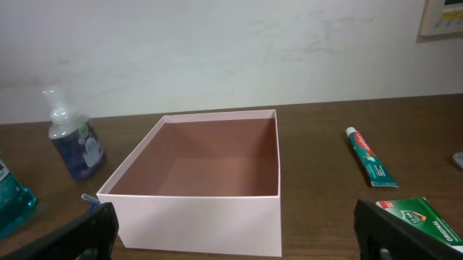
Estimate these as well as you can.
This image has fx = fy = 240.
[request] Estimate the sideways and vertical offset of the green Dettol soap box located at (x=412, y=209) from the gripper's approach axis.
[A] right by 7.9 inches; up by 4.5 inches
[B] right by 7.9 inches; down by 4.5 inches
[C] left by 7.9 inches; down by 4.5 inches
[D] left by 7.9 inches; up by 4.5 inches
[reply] [B] right by 7.9 inches; down by 4.5 inches
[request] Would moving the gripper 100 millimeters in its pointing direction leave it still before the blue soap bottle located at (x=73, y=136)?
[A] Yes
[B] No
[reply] [A] Yes
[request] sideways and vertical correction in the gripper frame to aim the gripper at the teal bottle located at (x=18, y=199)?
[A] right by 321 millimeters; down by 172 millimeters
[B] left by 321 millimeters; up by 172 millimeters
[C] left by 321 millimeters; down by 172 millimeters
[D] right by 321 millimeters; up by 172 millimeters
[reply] [C] left by 321 millimeters; down by 172 millimeters
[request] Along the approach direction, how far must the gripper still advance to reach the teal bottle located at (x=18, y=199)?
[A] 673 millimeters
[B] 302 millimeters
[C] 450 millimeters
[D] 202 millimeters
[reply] [D] 202 millimeters
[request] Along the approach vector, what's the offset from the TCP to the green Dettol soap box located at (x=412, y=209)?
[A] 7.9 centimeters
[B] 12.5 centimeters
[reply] [B] 12.5 centimeters
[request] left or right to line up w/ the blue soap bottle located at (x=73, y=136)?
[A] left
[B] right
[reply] [A] left
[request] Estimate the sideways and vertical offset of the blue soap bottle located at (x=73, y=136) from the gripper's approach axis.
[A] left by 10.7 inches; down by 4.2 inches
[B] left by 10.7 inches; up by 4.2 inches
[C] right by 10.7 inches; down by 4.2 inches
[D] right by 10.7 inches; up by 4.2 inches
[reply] [A] left by 10.7 inches; down by 4.2 inches
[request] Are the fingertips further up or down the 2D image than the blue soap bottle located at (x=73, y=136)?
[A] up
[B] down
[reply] [B] down
